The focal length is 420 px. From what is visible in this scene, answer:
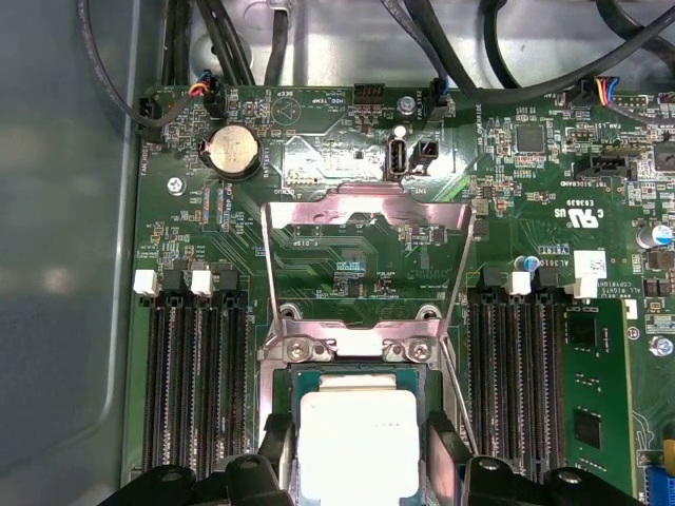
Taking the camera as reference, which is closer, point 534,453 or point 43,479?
point 43,479

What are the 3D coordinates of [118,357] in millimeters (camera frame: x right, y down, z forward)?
(-83, 38, 159)

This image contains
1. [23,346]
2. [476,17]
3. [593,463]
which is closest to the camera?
[23,346]

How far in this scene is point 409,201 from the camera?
6.69 inches

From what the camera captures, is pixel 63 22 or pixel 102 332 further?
pixel 102 332

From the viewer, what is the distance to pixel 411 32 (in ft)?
0.435

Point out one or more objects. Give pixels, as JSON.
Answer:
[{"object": "cover", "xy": [365, 208]}]

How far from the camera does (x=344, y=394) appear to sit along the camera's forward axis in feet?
0.511

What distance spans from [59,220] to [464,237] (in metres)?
0.143

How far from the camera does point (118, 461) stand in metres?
0.158

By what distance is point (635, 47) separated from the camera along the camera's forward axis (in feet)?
0.535

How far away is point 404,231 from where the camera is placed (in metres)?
0.170

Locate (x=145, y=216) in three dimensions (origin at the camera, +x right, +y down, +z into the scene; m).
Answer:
(-0.077, -0.017, 0.169)

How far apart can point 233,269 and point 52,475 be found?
8.7 cm

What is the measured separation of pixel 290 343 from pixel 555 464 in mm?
110

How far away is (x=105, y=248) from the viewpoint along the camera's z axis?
0.153 m

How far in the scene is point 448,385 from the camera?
0.528 ft

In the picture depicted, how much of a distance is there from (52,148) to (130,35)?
2.87 inches
